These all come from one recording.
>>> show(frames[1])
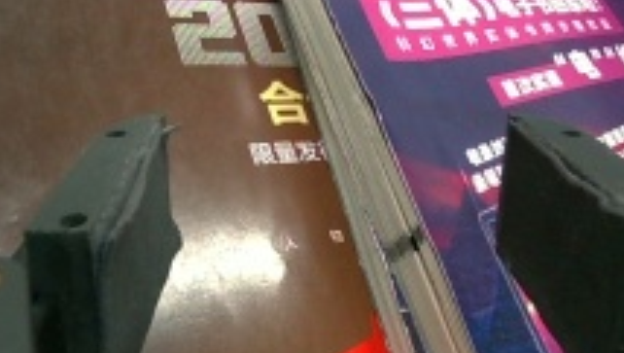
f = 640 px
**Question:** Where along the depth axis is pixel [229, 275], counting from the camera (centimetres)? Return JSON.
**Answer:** {"value_cm": 13.4}

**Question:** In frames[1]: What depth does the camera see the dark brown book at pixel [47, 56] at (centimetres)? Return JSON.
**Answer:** {"value_cm": 14.0}

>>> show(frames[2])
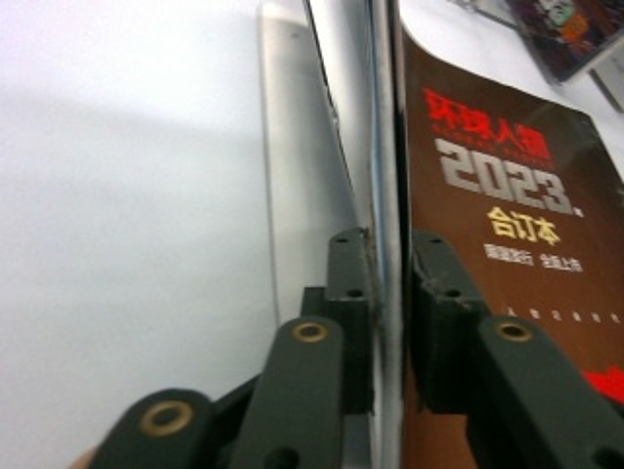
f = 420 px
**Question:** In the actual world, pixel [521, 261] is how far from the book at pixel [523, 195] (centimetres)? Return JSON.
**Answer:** {"value_cm": 3.7}

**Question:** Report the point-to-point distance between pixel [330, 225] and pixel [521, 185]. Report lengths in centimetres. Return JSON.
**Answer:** {"value_cm": 11.4}

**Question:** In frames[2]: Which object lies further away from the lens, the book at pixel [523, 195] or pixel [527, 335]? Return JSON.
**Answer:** {"value": "book at pixel [523, 195]"}

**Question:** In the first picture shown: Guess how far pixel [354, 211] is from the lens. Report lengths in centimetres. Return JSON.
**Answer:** {"value_cm": 15.3}

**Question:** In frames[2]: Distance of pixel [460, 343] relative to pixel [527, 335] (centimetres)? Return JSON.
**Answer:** {"value_cm": 1.2}

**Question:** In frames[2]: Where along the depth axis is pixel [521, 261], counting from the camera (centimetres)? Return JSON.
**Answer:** {"value_cm": 15.7}

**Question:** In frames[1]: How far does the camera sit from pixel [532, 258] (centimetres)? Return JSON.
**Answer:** {"value_cm": 9.3}

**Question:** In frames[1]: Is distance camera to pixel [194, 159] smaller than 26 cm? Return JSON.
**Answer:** {"value": true}

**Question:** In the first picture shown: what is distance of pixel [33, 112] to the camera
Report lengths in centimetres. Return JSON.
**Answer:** {"value_cm": 13.2}

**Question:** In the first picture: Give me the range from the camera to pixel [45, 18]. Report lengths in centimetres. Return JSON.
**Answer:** {"value_cm": 14.5}

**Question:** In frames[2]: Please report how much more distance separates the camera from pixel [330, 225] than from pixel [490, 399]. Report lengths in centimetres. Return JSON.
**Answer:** {"value_cm": 4.9}

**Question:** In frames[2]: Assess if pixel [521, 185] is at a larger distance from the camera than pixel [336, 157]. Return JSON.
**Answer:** {"value": true}

